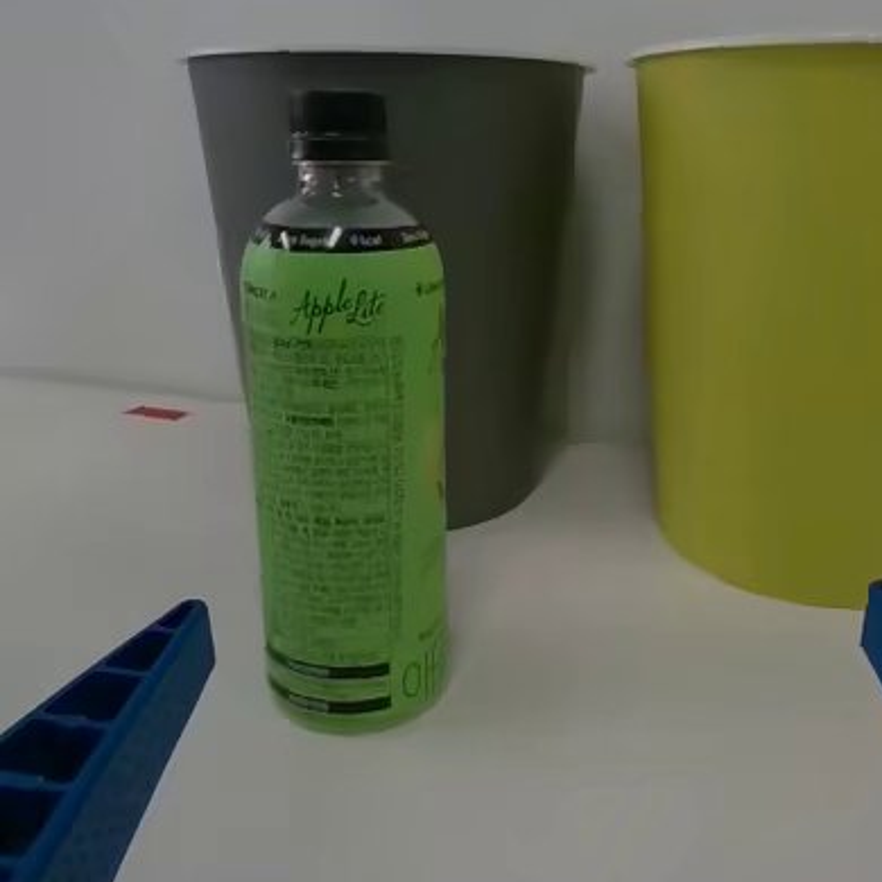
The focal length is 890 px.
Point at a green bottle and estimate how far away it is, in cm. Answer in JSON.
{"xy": [340, 308], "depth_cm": 25.4}
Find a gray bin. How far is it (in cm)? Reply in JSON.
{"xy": [491, 163], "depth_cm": 38.9}
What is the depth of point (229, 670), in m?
0.329
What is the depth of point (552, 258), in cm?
45.3
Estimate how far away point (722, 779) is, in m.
0.279
